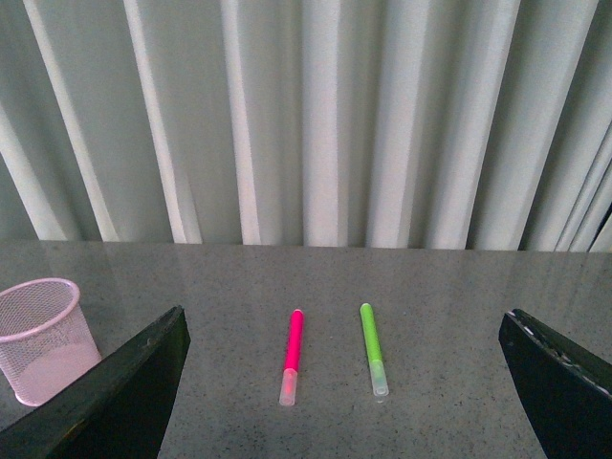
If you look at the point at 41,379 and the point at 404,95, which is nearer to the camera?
the point at 41,379

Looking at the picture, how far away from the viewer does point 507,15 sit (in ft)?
1.509

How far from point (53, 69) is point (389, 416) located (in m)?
0.598

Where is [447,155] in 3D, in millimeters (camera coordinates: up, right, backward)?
(123, 219, -592)

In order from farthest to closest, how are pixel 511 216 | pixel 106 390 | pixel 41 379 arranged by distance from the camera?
1. pixel 511 216
2. pixel 41 379
3. pixel 106 390

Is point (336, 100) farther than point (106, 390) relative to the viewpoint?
Yes

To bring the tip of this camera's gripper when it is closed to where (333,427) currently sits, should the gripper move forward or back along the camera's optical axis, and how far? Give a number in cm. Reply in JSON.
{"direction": "forward", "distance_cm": 25.9}

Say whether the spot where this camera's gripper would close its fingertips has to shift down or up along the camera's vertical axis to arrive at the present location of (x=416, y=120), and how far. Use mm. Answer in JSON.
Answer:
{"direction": "up", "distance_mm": 185}

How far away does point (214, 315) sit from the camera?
0.505 m

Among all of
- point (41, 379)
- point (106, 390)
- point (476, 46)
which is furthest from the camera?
point (476, 46)

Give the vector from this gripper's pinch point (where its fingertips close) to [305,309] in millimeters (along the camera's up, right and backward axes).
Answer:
(-78, -9, -412)

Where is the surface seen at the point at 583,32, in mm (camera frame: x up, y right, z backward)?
(249, 343, -468)

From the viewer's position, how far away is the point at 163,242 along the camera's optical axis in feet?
2.390

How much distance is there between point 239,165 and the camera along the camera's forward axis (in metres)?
0.594

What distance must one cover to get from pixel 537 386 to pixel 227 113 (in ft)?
1.891

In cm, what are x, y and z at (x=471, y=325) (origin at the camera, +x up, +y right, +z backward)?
(-11.6, 21.0, -48.2)

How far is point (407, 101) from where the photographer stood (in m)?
0.531

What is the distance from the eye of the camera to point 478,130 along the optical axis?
21.20 inches

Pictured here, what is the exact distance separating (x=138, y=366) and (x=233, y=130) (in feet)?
1.714

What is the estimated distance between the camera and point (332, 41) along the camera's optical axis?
0.498 meters

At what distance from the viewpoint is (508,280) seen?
573 mm

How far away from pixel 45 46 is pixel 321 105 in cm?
37.3

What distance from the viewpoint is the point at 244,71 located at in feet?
1.683

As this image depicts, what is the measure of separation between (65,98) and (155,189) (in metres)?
0.196

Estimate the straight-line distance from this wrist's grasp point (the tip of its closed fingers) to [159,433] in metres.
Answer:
0.049

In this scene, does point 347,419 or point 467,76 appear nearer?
point 347,419

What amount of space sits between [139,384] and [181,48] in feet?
1.829
